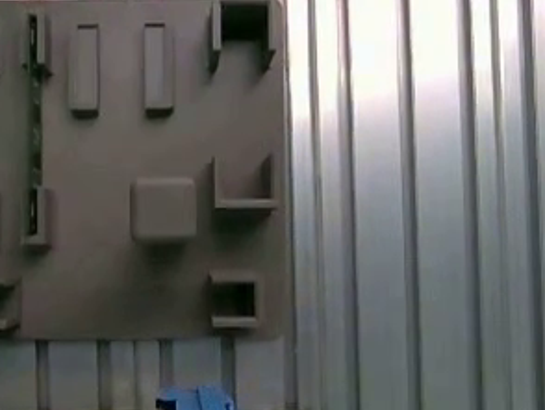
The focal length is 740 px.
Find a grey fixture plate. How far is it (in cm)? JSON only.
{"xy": [123, 121], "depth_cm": 46.4}
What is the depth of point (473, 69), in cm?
47.4
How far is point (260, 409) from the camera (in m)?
0.469
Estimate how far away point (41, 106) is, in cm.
46.5
